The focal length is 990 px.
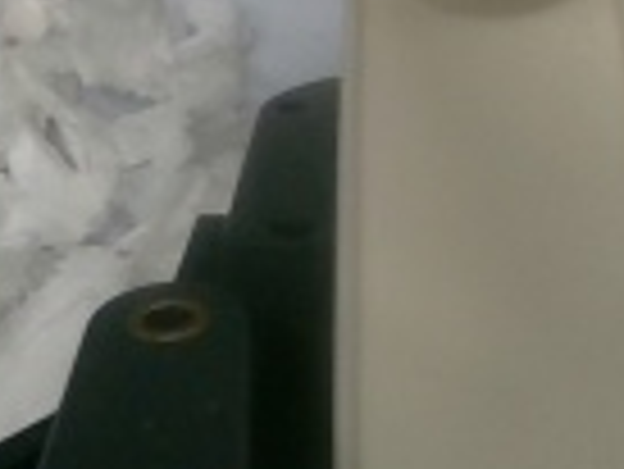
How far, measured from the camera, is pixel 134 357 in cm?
7.0

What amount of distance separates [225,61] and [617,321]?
136 millimetres

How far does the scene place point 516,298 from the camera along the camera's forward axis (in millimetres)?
78

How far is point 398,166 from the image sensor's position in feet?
0.28

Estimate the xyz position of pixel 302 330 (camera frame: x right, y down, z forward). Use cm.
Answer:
(-0.1, 0.8, 8.2)

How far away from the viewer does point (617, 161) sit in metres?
0.09

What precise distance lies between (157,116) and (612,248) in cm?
12.8

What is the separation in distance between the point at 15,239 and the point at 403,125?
0.11 meters

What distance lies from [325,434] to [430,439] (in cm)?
1.1

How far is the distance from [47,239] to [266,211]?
0.10 metres

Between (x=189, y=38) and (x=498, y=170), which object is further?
(x=189, y=38)

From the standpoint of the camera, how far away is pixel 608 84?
90 mm

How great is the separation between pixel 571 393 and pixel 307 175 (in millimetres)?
32

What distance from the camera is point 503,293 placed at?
0.258ft

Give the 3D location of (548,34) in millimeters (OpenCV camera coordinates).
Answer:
(23, -20, 94)

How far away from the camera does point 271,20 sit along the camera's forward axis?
205 millimetres

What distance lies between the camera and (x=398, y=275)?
81 millimetres

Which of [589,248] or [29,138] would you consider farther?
[29,138]

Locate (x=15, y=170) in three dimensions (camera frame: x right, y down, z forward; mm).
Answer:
(-55, -12, 189)

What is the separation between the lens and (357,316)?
0.08 meters
